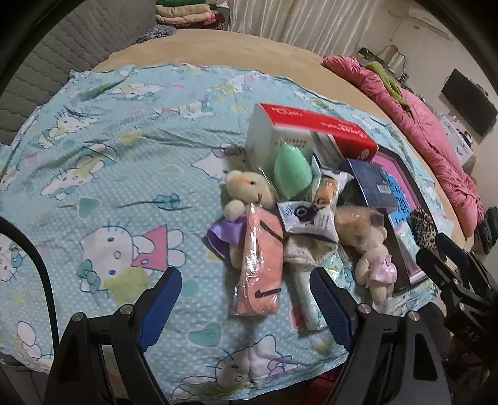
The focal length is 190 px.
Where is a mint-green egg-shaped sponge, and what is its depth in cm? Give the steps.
Pixel: (293, 176)
Endpoints: (277, 155), (301, 191)
Size in pixels = sqrt((301 - 277)^2 + (191 - 155)^2) = 43 px
Real size ≈ 4.4 cm
Distance = focal length * real size / size in pixels = 190 * 4.4 / 43 = 19.4 cm
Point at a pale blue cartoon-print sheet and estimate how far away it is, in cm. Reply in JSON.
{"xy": [113, 173], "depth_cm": 19.4}
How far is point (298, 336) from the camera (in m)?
0.157
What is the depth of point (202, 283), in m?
0.159
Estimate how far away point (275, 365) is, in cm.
14.5
